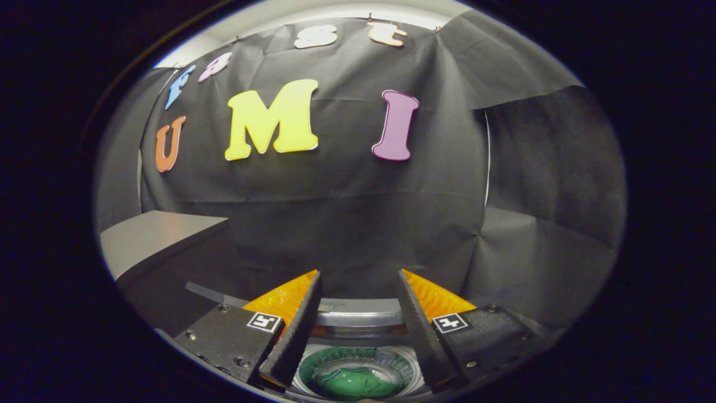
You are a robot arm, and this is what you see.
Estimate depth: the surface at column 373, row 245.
Looks like 21.9 inches.
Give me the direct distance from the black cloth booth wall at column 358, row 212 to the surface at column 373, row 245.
About 5.2 inches, straight-line.
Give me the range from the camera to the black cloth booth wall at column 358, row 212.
Around 20.9 inches.
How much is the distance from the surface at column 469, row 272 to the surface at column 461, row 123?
Straight line: 22.7 inches.
